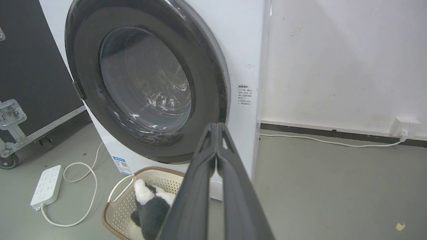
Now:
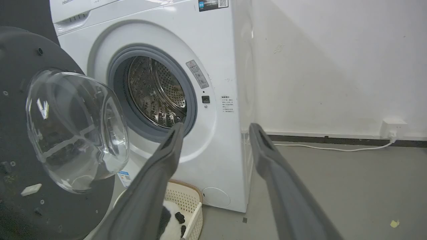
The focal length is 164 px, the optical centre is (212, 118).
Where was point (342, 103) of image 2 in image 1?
[357, 96]
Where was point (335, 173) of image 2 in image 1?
[341, 169]
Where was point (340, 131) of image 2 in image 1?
[349, 126]
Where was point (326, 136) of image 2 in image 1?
[334, 130]
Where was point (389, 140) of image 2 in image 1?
[398, 138]
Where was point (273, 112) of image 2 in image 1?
[281, 102]
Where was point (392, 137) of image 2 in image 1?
[403, 136]
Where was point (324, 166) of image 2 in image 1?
[330, 161]
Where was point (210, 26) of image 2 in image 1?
out of view
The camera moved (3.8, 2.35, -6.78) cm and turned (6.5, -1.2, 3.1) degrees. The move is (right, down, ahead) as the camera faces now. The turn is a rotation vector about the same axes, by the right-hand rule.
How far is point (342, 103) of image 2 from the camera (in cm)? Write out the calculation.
In image 1: (357, 96)
Lens distortion: too large to triangulate
Depth ≈ 83.3 cm
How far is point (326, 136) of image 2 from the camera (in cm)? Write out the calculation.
In image 1: (334, 130)
Lens distortion: small
With the camera's turn undone = (334, 130) rotated by (-6.5, 1.2, -3.1) degrees = (342, 142)
Disparity in x = 342 − 326 = 16 px
Pixels from centre = 342 − 212 = 130 px
Depth = (focal length × move right − pixels from centre × move ahead) ÷ disparity = (164 × 3.8 − 130 × (-6.78)) ÷ 16 = (623.2 − (-881.4)) ÷ 16 = 1504.6 ÷ 16 = 94.0 cm
